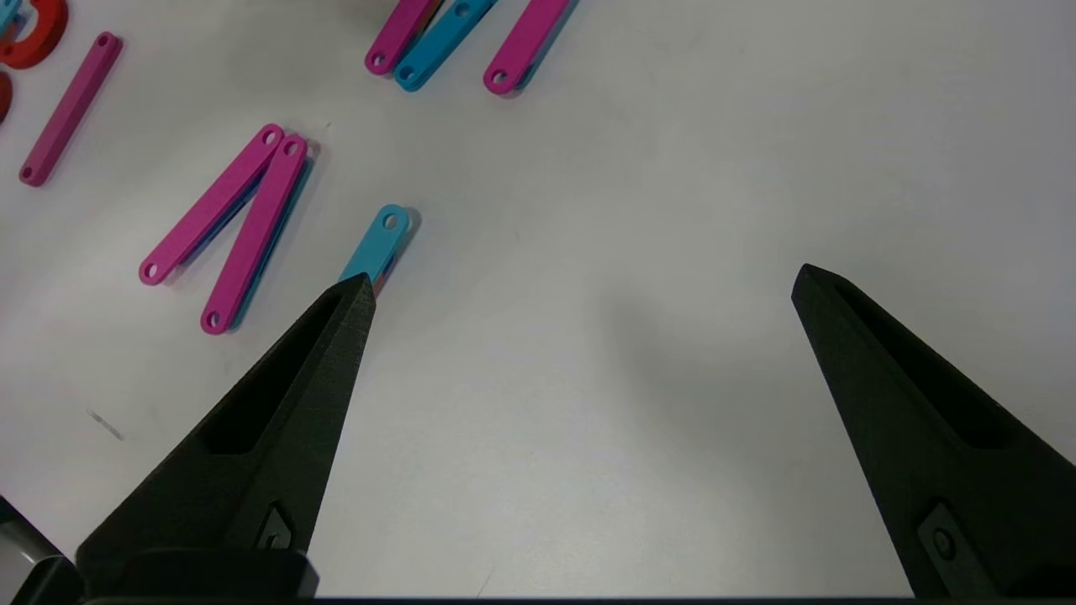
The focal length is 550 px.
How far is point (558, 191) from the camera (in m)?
0.291
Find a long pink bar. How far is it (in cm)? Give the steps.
Location: (207, 213)
Endpoints: (144, 282), (281, 129)
Apparent span = sqrt((281 - 144)**2 + (282 - 129)**2) = 205 px
Physical span ~ 12.9 cm
Distance from the camera = focal length * physical span / apparent span = 550 * 12.9 / 205 = 34.6 cm
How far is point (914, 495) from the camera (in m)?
0.082
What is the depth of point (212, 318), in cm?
32.3
